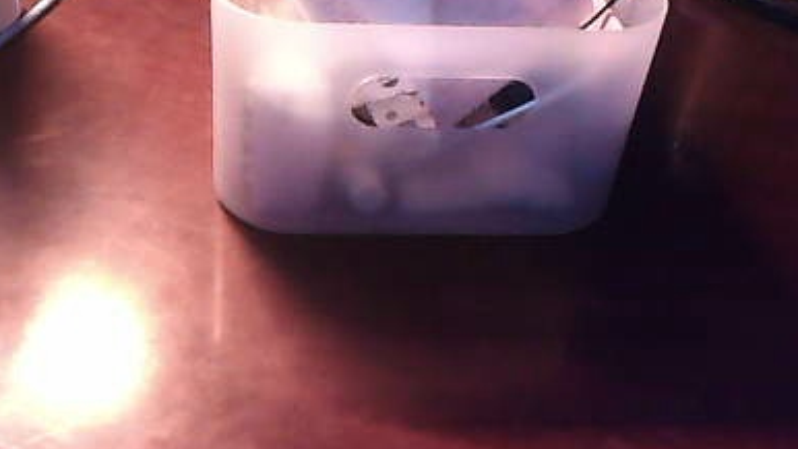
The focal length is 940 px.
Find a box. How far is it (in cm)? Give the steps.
Pixel: (302, 166)
Endpoints: (212, 55), (625, 134)
Span in pixels = √((625 − 212)² + (134 − 55)²) = 420 px
Real span ≈ 14.2 cm
Depth = focal length × real span ÷ span in pixels = 940 × 14.2 ÷ 420 = 31.8 cm
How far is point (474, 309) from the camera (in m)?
0.309
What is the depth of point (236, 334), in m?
0.294
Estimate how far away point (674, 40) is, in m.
0.466
